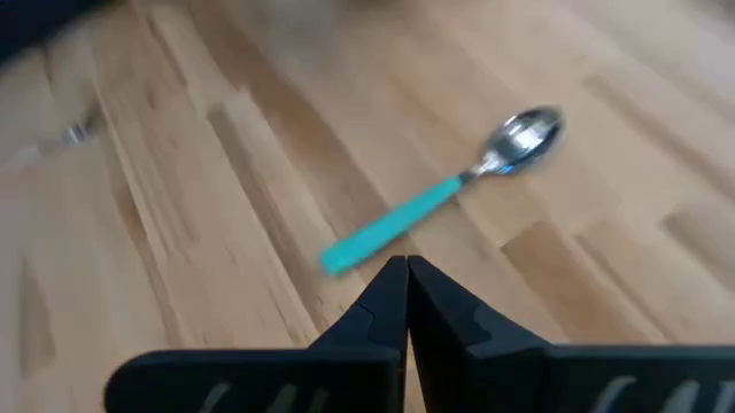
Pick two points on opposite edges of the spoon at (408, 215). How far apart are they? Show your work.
Actual size ≈ 20.6 cm
Opposite edges: (326, 270), (561, 114)
Size in pixels = sqrt((561 - 326)^2 + (270 - 114)^2) = 282 px
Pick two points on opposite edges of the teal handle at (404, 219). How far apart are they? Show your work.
Actual size ≈ 11.4 cm
Opposite edges: (323, 266), (462, 186)
Size in pixels = sqrt((462 - 323)^2 + (266 - 186)^2) = 160 px
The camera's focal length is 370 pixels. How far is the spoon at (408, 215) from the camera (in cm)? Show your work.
Distance = focal length * actual size / size in pixels = 370 * 20.6 / 282 = 27.0 cm
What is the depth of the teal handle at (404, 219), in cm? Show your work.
Distance = focal length * actual size / size in pixels = 370 * 11.4 / 160 = 26.4 cm
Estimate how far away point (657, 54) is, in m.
0.284
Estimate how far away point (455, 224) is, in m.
0.263
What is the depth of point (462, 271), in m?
0.250
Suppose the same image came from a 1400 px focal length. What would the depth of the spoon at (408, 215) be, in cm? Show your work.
Distance = focal length * actual size / size in pixels = 1400 * 20.6 / 282 = 102.3 cm
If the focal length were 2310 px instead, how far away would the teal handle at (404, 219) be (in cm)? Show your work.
Distance = focal length * actual size / size in pixels = 2310 * 11.4 / 160 = 164.6 cm
